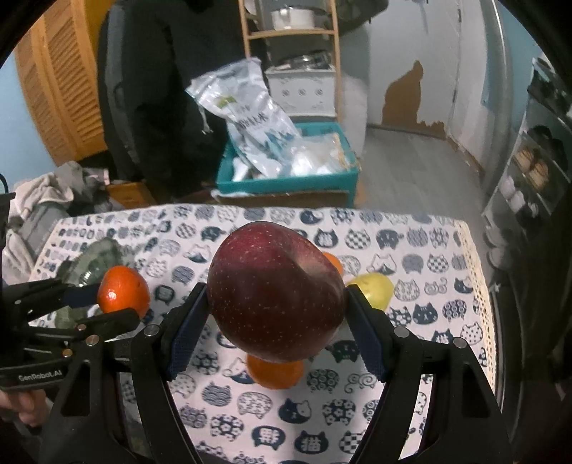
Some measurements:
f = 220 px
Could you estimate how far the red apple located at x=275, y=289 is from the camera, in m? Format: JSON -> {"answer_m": 0.077}
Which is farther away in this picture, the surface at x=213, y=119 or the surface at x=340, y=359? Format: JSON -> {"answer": "surface at x=213, y=119"}
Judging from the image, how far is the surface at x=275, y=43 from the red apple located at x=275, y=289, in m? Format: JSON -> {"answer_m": 1.024}
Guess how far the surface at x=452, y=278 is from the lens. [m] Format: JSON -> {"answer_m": 0.266}
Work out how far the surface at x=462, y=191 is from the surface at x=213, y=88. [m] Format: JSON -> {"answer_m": 1.277}
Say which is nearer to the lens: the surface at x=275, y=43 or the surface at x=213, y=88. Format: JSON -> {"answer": "surface at x=213, y=88"}
